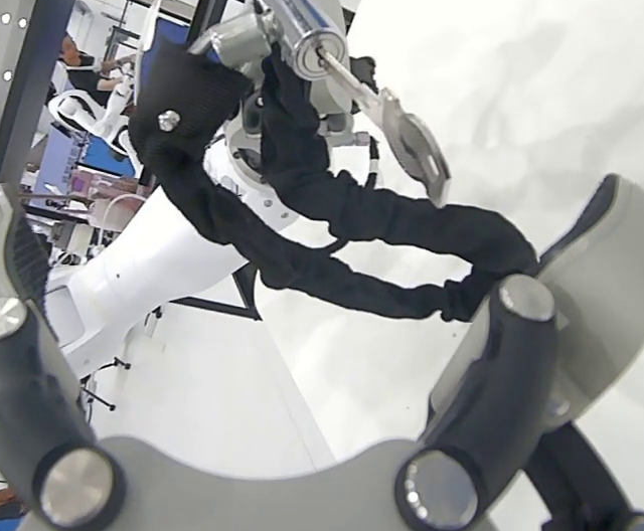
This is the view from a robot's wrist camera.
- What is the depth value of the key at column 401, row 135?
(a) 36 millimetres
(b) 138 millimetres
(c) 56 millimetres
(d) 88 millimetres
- (b) 138 millimetres
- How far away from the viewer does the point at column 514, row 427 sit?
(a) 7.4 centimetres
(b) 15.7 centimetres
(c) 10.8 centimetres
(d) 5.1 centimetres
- (a) 7.4 centimetres
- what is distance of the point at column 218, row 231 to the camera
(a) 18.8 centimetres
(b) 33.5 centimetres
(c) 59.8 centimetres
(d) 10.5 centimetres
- (a) 18.8 centimetres
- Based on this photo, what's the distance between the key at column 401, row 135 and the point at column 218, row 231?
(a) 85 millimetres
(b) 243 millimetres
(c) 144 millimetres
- (a) 85 millimetres
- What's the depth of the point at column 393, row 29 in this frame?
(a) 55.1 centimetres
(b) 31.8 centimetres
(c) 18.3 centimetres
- (a) 55.1 centimetres
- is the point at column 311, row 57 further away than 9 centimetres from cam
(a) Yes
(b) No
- (a) Yes
